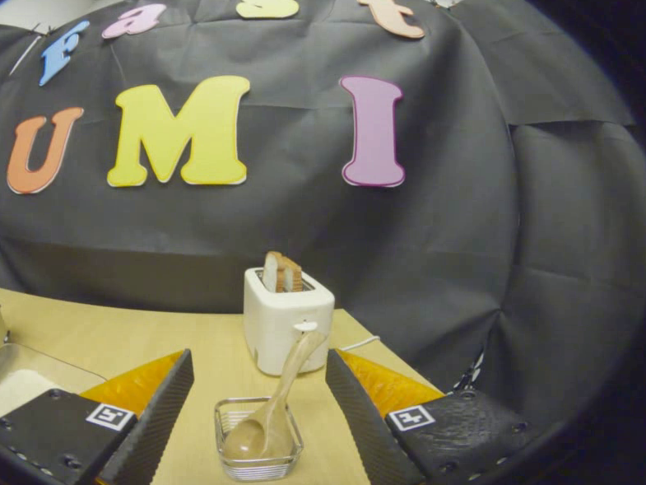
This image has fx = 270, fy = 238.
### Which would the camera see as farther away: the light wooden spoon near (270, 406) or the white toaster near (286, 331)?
the white toaster

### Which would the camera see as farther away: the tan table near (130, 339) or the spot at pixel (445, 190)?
the spot at pixel (445, 190)

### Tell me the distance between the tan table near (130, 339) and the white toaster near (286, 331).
roughly 32.9 cm

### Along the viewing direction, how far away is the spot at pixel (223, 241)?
roughly 54.7 cm

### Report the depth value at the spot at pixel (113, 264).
roughly 50.0 cm

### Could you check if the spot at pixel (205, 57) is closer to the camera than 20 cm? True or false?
false

